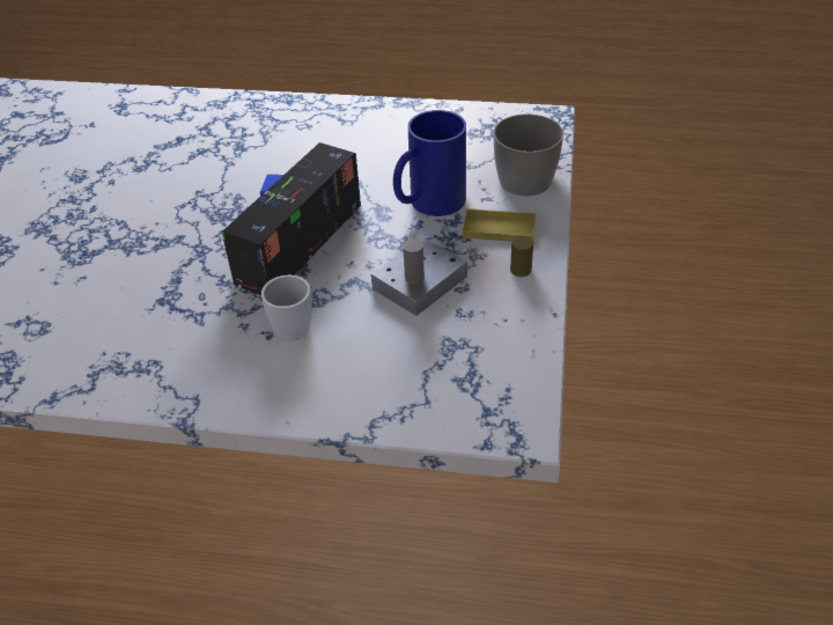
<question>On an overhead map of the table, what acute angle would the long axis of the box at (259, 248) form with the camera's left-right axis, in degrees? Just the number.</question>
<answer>61</answer>
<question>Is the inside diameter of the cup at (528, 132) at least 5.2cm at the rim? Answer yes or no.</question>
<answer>Yes.</answer>
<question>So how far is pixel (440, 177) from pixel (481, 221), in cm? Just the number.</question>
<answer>7.5</answer>
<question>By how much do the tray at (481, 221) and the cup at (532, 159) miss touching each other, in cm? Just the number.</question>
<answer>4.2</answer>
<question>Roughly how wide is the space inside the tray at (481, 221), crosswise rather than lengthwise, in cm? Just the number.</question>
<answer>4.0</answer>
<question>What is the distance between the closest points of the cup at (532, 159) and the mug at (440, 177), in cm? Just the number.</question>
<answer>4.0</answer>
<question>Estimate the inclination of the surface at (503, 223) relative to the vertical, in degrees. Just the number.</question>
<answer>89</answer>
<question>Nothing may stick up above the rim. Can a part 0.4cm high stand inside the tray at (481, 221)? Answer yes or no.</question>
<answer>Yes.</answer>
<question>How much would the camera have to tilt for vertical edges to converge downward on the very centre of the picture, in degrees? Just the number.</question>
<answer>46</answer>
